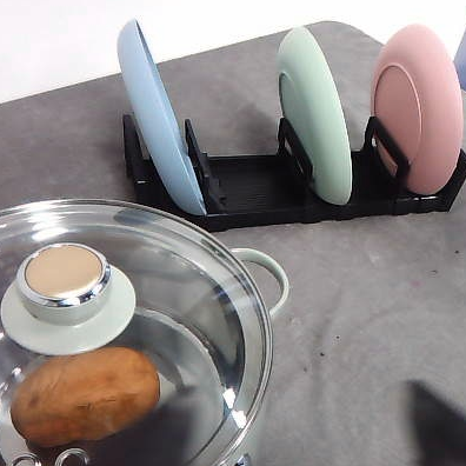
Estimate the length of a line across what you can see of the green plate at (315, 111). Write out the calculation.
Physical size ≈ 19.3 cm
Edges: (291, 31), (336, 204)
Apparent size = √((336 − 291)² + (204 − 31)²) = 179 px
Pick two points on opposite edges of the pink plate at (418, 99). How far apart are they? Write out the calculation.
Physical size ≈ 17.4 cm
Edges: (389, 39), (452, 173)
Apparent size = √((452 − 389)² + (173 − 39)²) = 148 px
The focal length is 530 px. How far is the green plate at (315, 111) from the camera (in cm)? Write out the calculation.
Distance from the camera = focal length × physical size ÷ apparent size = 530 × 19.3 ÷ 179 = 57.1 cm
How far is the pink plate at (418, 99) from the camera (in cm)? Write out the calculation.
Distance from the camera = focal length × physical size ÷ apparent size = 530 × 17.4 ÷ 148 = 62.3 cm
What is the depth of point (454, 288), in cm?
62.6
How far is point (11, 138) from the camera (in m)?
0.657
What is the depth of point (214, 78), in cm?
86.2
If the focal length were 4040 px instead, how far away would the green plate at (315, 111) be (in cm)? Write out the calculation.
Distance from the camera = focal length × physical size ÷ apparent size = 4040 × 19.3 ÷ 179 = 435.6 cm
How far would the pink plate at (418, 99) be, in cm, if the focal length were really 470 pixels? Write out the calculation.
Distance from the camera = focal length × physical size ÷ apparent size = 470 × 17.4 ÷ 148 = 55.3 cm
